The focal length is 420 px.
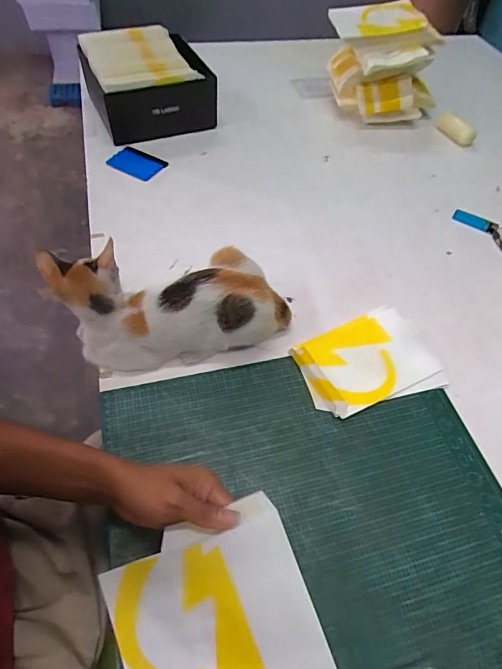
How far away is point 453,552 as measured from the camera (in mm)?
455

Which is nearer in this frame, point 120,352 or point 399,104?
point 120,352

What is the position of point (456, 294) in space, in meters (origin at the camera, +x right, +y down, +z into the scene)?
(0.328, -0.063, 0.672)

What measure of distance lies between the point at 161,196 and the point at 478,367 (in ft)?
2.08

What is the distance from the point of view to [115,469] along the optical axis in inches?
15.80

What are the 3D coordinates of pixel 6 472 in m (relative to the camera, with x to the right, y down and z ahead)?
(-0.245, 0.138, 0.420)

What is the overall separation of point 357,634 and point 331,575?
5.4cm

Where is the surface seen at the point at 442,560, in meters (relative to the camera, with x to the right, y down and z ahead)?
(0.205, 0.242, 0.450)

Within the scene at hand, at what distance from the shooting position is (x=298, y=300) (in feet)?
2.14

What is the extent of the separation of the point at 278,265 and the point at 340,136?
415 mm

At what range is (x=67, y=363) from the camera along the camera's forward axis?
136.0cm

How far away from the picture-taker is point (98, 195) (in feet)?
2.85

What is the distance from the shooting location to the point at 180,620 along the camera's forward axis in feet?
1.24

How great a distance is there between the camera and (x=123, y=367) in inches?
21.88

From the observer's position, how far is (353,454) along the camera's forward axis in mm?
512

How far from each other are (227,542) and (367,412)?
0.26 m

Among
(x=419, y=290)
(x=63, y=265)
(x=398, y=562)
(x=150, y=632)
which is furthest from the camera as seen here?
(x=419, y=290)

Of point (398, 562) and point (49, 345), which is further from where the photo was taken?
point (49, 345)

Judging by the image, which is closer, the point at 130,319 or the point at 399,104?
the point at 130,319

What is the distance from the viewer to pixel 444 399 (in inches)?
22.27

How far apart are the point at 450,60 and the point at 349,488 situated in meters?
1.10

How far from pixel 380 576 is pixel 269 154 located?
793 mm

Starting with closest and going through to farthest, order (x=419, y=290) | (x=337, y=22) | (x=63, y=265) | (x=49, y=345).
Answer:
(x=63, y=265) < (x=419, y=290) < (x=337, y=22) < (x=49, y=345)
